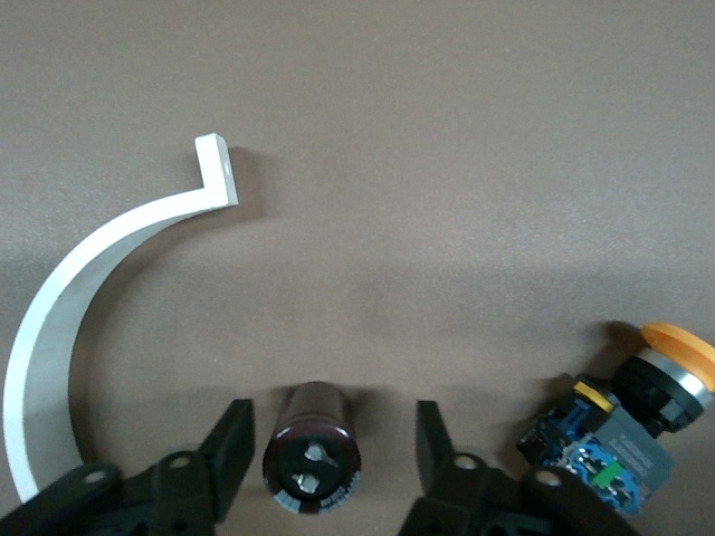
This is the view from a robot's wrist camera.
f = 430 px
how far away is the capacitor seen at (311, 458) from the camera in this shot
Roughly 129mm
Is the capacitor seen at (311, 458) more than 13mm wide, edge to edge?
Yes
